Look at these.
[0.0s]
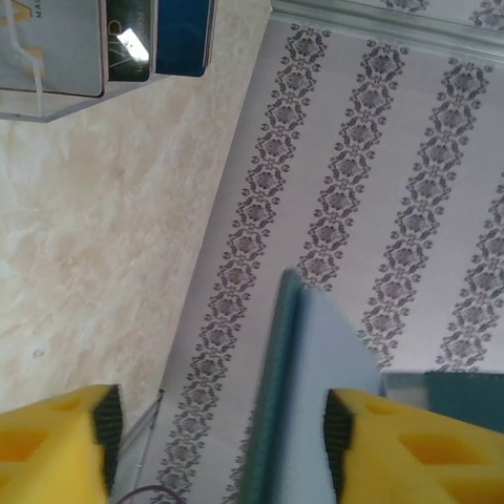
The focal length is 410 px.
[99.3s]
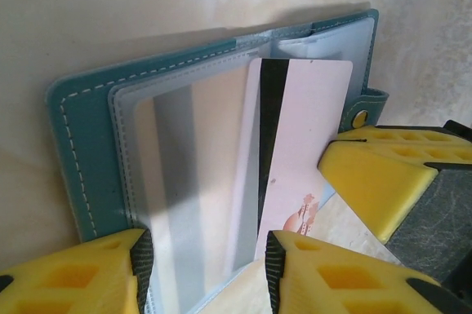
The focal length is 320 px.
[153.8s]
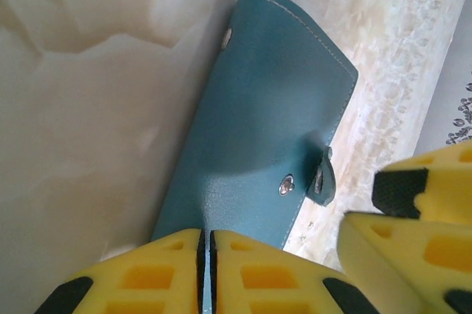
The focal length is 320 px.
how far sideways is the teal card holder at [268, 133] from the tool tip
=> right: 1.9 centimeters
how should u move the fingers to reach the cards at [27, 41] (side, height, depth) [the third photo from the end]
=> left: 7.6 centimeters, up: 7.7 centimeters, forward: 10.8 centimeters
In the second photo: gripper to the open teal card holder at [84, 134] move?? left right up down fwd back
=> left: 2.9 centimeters, up: 3.8 centimeters, back: 0.4 centimeters
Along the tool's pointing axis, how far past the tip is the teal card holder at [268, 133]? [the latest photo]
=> 2.0 centimeters
